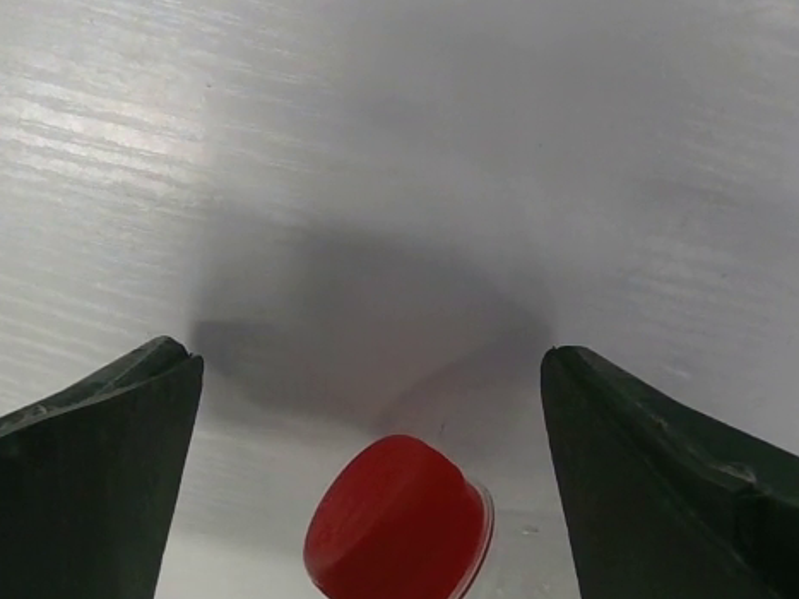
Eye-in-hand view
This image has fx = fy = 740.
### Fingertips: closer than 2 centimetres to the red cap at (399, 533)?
No.

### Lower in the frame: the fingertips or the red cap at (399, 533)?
The red cap at (399, 533).

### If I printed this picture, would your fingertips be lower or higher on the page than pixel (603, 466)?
Higher.

